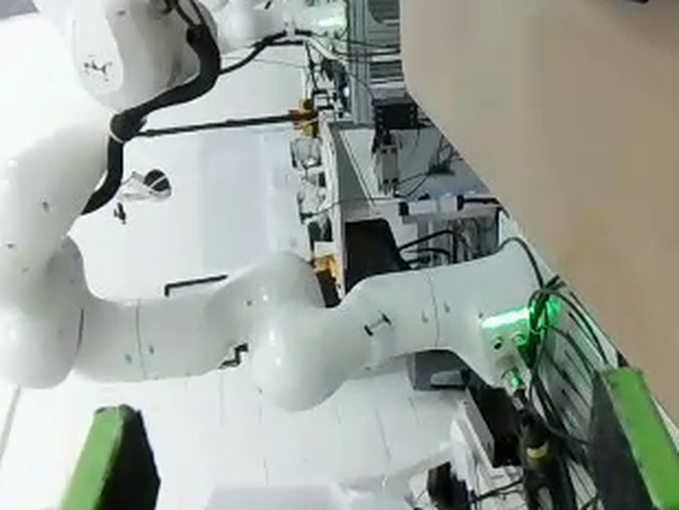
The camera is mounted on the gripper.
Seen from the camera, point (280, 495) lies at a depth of 151 centimetres.
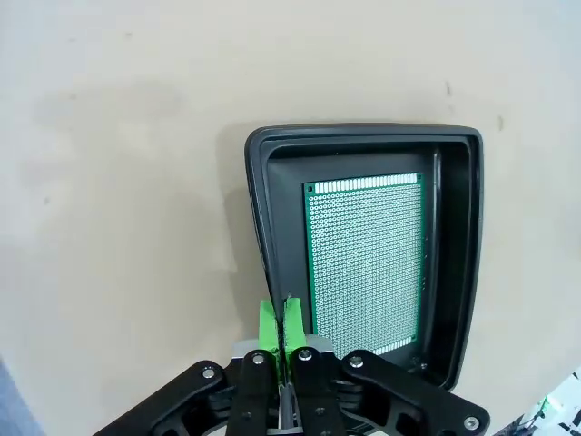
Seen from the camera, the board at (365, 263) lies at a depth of 17 centimetres.
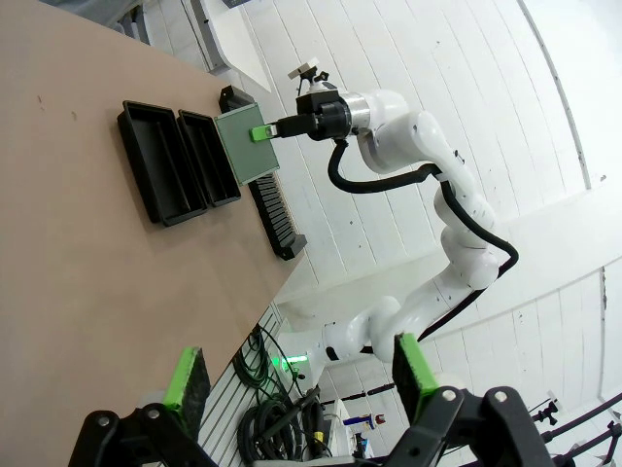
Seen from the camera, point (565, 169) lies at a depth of 178 centimetres.
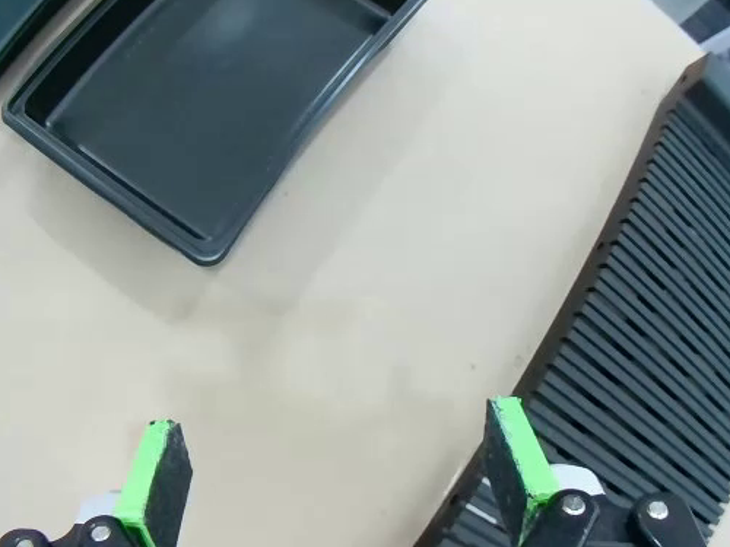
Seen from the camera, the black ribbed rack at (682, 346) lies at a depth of 27 centimetres.
